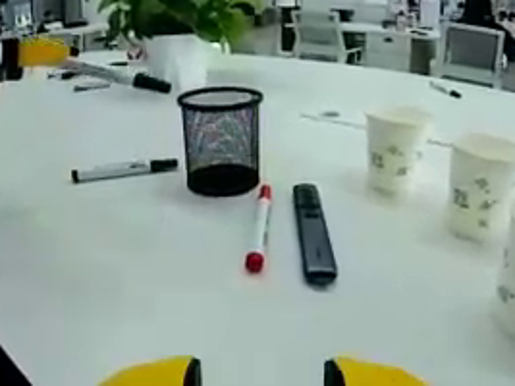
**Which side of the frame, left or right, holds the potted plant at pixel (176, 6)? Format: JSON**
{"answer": "left"}

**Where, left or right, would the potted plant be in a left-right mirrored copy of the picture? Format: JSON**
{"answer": "right"}

